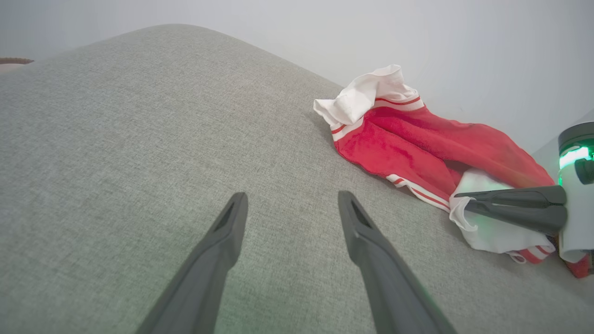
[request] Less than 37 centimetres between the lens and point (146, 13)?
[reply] no
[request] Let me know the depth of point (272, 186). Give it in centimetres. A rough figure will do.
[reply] I'd estimate 19 centimetres.
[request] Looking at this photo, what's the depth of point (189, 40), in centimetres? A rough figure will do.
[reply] Depth: 32 centimetres.
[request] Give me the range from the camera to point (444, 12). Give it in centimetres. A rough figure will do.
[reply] The camera is 44 centimetres from point (444, 12).
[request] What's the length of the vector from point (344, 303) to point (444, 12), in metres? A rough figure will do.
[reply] About 0.55 metres, straight-line.
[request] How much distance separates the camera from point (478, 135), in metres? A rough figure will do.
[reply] Its depth is about 0.26 metres.
